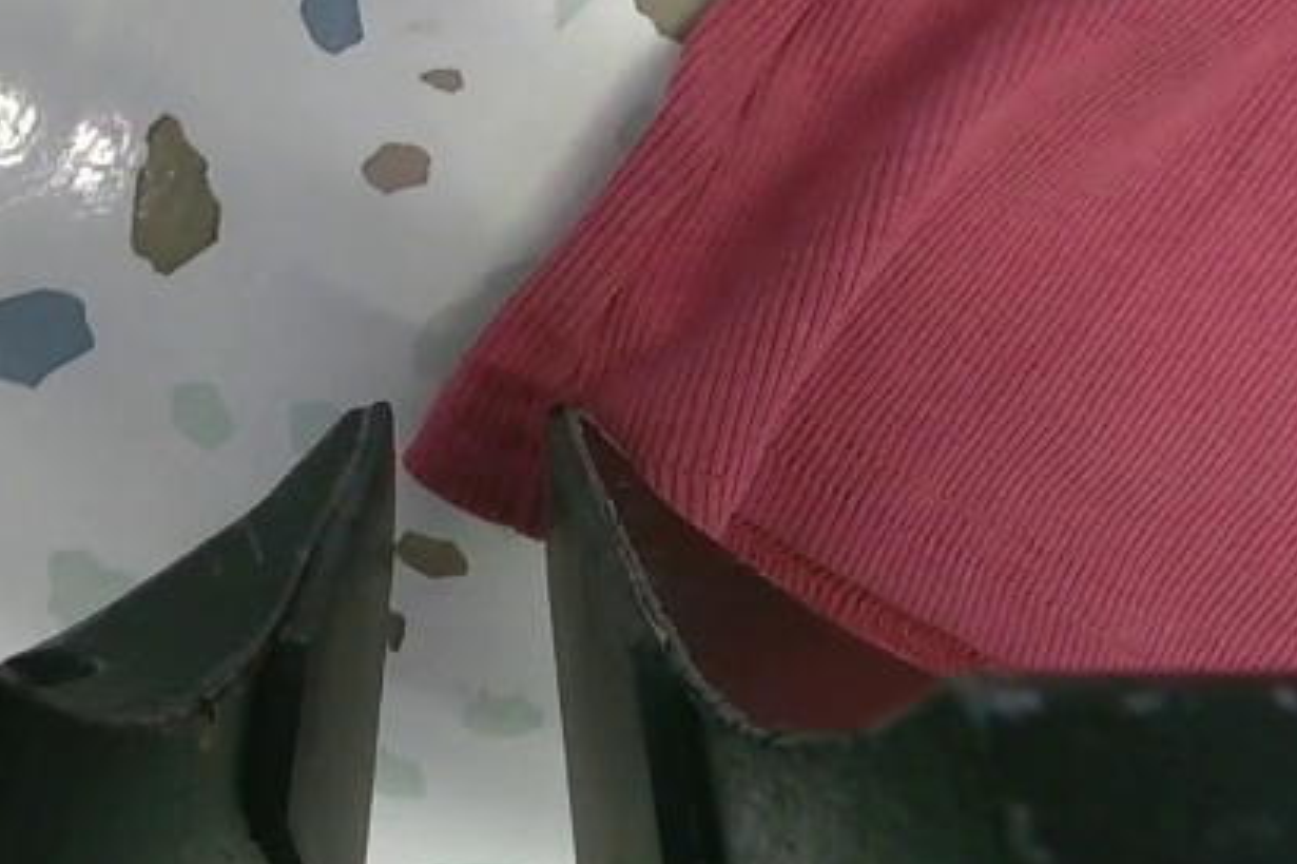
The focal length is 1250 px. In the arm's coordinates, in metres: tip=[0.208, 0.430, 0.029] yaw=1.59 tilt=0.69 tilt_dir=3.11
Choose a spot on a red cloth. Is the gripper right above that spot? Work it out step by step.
Red cloth: pixel (1010, 289)
Spot straight below the gripper: (463, 413)
Gap right in the picture ≈ 0.072 m
Gap up in the picture ≈ 0.015 m
Picture right, in the arm's axes = (cos(yaw), sin(yaw)) = (cos(1.59), sin(1.59)) = (-0.019, 1.000)
Picture up, in the arm's axes = (-sin(yaw), cos(yaw)) = (-1.000, -0.019)
Move = gap right × picture right + gap up × picture up = 0.072 × (-0.019, 1.000) + 0.015 × (-1.000, -0.019) = (-0.016, 0.072) m
Goal = tip + move = (0.208, 0.430) + (-0.016, 0.072) = (0.192, 0.502) m
Length of the move = √((-0.016)² + 0.072²) = 0.074 m
Lined up (within 0.02 m)? 0.074 ≥ 0.02, so no
